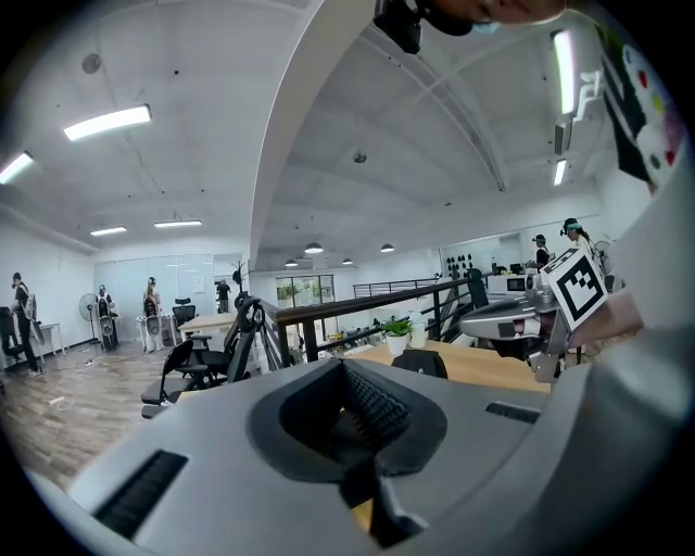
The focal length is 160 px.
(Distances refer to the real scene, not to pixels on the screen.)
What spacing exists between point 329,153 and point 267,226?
11.858ft

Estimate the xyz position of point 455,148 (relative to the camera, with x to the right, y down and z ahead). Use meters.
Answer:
(2.307, -2.758, 2.547)

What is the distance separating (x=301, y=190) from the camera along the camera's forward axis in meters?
3.937

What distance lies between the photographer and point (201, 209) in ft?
11.449

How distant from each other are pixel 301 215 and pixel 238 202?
2001mm

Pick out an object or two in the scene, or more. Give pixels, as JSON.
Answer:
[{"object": "backpack", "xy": [421, 362]}]

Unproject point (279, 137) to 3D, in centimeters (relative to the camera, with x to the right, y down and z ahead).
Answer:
(-47.5, -99.5, 89.7)

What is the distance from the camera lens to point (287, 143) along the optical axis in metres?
0.984

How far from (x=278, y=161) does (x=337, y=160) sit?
2.446 m

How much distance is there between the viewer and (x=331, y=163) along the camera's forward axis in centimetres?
310.8

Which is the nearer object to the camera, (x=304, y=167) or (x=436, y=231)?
(x=304, y=167)

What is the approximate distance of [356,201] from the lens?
4.850 metres

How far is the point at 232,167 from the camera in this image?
101.85 inches

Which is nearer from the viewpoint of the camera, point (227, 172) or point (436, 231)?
point (227, 172)

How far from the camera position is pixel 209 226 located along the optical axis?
392.5cm

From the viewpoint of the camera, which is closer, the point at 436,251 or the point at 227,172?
the point at 227,172

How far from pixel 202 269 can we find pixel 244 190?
2.515 meters

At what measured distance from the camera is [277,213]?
15.633ft
